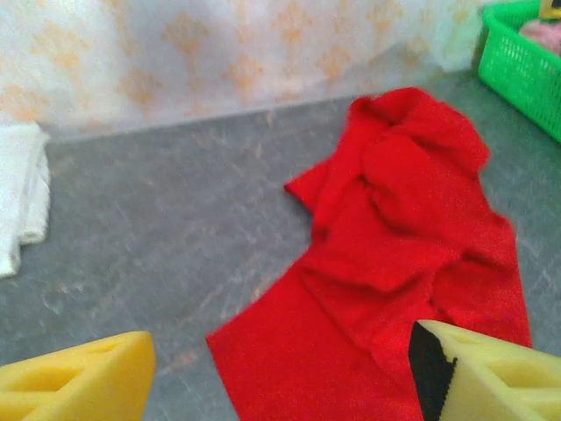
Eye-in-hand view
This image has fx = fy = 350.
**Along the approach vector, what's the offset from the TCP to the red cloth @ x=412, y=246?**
It's 210 mm.

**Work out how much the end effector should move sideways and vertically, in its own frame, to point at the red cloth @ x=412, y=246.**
It's 124 mm right and 98 mm down.

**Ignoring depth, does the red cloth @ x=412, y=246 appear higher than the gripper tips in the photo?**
Yes.

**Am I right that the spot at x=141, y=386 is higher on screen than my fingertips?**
No.

